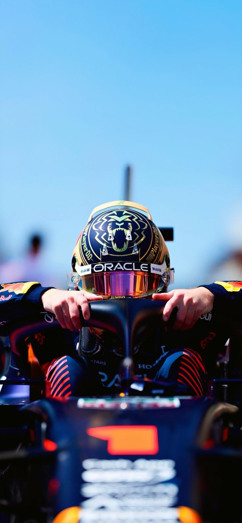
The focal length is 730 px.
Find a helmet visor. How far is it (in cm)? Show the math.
Location: (121, 283)
Edges: (69, 282), (167, 283)
Size in pixels = √((167 − 69)² + (283 − 282)²) = 98 px
Physical size ≈ 24.4 cm
Depth = focal length × physical size ÷ size in pixels = 730 × 24.4 ÷ 98 = 181.8 cm
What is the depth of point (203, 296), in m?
1.48
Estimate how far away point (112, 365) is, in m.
1.75
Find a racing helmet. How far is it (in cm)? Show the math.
Location: (121, 253)
Edges: (79, 236), (172, 275)
Size in pixels = √((172 − 79)² + (275 − 236)²) = 101 px
Physical size ≈ 25.6 cm
Depth = focal length × physical size ÷ size in pixels = 730 × 25.6 ÷ 101 = 185.0 cm
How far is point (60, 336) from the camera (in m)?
1.86
